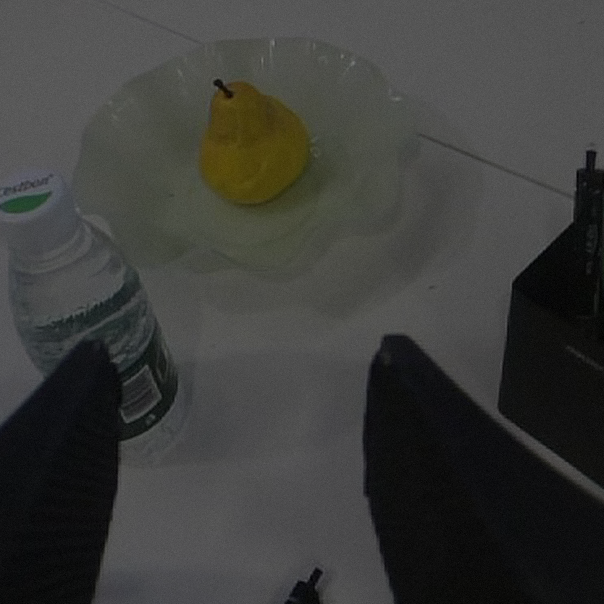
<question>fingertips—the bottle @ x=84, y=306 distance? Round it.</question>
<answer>23 cm, roughly.</answer>
